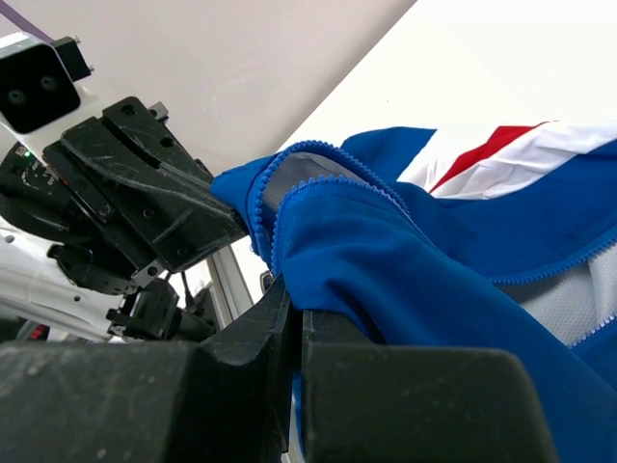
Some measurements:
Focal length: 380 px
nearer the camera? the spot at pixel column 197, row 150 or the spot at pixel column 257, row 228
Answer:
Of the spot at pixel column 197, row 150 and the spot at pixel column 257, row 228, the one in front from the camera's view is the spot at pixel column 257, row 228.
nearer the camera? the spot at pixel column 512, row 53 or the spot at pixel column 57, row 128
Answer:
Of the spot at pixel column 512, row 53 and the spot at pixel column 57, row 128, the one in front from the camera's view is the spot at pixel column 57, row 128.
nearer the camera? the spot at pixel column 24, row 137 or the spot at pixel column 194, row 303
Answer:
Of the spot at pixel column 24, row 137 and the spot at pixel column 194, row 303, the one in front from the camera's view is the spot at pixel column 24, row 137.
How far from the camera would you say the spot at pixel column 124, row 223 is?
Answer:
Seen from the camera, the spot at pixel column 124, row 223 lies at a depth of 22.8 cm.
